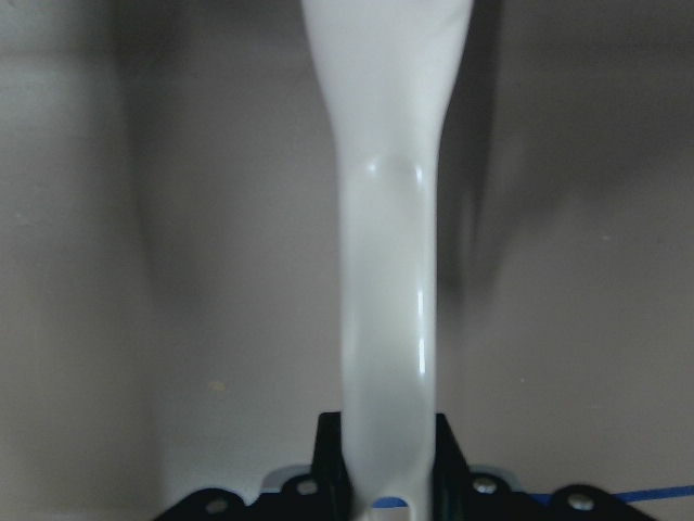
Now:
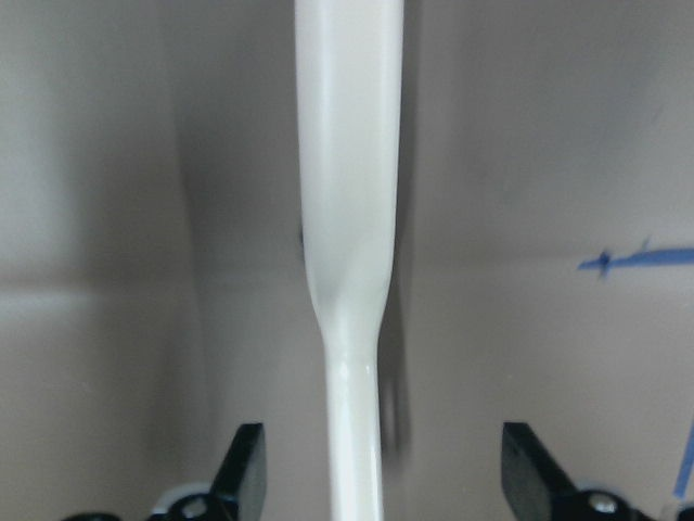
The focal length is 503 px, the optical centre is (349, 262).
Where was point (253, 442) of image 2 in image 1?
on the gripper
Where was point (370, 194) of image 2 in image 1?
out of view
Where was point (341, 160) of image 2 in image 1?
out of view
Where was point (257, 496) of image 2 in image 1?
on the gripper
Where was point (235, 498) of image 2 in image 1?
on the gripper
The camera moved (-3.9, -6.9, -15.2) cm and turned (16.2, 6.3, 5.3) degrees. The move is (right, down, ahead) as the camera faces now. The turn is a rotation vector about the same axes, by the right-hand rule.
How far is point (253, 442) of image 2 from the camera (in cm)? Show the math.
Same point in image 1: it moves with the camera, so can't triangulate
Estimated depth ≈ 13.8 cm
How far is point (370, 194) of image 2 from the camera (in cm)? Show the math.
Same point in image 1: out of view, so can't triangulate
Estimated depth ≈ 18.2 cm
